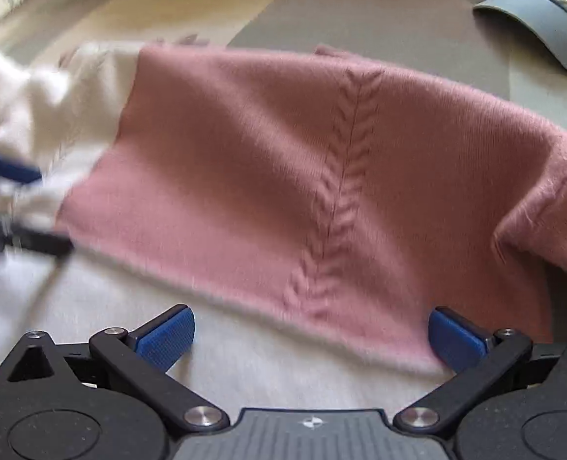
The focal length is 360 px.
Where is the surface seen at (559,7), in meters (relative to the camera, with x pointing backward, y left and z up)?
(-0.227, -0.257, 0.215)

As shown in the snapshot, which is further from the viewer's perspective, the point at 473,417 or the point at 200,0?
the point at 200,0

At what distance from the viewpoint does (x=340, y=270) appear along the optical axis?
6.11 inches

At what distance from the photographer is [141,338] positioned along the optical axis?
0.096 meters

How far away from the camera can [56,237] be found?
17.7 cm

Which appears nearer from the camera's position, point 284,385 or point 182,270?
point 284,385

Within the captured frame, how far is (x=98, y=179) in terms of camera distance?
21.8 cm

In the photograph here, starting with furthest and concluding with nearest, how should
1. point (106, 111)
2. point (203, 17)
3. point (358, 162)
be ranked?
point (203, 17), point (106, 111), point (358, 162)

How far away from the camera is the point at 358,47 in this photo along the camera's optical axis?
257 mm

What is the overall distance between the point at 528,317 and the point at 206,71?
8.36 inches

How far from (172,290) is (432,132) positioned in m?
0.139

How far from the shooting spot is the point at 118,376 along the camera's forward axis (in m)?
0.070

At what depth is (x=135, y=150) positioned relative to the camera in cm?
22.7

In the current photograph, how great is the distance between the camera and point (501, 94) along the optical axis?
21.3cm

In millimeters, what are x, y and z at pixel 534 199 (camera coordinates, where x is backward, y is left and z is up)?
(-110, -90, 11)

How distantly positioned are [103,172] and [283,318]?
157 millimetres

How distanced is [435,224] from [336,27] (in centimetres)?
22.0

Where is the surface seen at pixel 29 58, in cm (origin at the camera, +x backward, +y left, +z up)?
(-41.6, 39.4, 25.6)

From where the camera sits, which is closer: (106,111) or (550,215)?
(550,215)

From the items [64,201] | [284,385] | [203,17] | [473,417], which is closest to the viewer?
[473,417]

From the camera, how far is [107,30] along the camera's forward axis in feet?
1.268

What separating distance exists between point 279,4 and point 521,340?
37.2 centimetres

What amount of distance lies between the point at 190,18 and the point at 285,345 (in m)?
0.362
